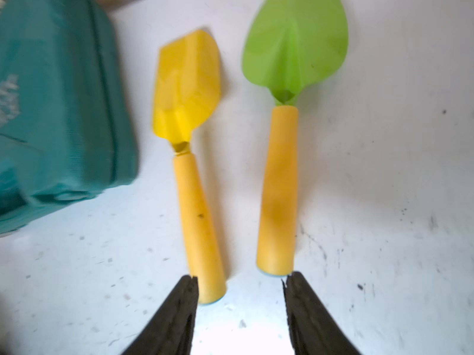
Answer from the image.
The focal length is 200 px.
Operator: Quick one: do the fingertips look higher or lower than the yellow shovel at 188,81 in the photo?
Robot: In the photo, the fingertips appear lower than the yellow shovel at 188,81.
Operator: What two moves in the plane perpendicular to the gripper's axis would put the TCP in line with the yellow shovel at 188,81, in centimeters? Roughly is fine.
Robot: To line the gripper up with the yellow shovel at 188,81 in its own frame, it should move 4 centimeters left and 8 centimeters up.
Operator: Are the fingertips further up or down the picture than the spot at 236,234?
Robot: In the picture, the fingertips appear further down.
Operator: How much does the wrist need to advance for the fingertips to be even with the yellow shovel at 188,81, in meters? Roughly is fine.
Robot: The yellow shovel at 188,81 is 0.10 meters ahead.
